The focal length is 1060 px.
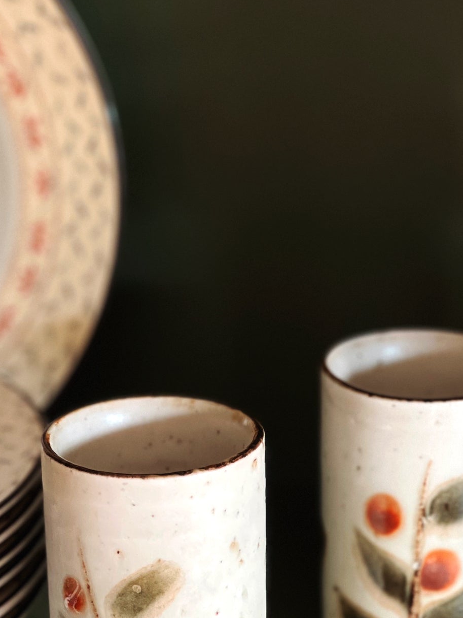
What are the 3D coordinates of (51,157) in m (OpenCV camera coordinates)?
(-0.11, -0.09, 0.63)

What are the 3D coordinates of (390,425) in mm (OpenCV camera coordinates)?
(70, 51, 469)

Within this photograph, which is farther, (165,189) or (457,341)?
(165,189)

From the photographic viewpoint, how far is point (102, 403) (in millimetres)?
474

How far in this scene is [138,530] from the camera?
408mm

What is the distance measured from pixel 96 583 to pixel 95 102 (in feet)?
0.97

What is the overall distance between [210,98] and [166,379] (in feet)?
0.59

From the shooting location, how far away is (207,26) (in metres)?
0.62

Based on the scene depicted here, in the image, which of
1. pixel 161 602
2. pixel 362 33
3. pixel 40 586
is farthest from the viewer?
pixel 362 33

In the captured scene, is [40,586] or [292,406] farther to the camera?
[292,406]

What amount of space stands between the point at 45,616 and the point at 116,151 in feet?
0.86

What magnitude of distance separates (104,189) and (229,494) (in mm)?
259

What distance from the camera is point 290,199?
637 millimetres

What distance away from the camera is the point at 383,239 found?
0.63 metres

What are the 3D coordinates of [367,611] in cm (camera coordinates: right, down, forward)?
(6, 14, 49)

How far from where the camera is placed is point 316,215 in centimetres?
64

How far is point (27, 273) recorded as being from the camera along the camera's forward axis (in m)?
0.65

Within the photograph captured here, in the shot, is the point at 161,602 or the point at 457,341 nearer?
the point at 161,602

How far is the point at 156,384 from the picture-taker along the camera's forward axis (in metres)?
0.69

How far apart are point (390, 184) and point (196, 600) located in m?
0.30

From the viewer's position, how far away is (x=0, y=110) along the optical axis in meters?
0.64

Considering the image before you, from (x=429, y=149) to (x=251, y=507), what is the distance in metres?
0.27

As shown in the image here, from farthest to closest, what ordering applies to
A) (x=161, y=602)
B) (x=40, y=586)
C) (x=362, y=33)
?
(x=362, y=33) > (x=40, y=586) > (x=161, y=602)
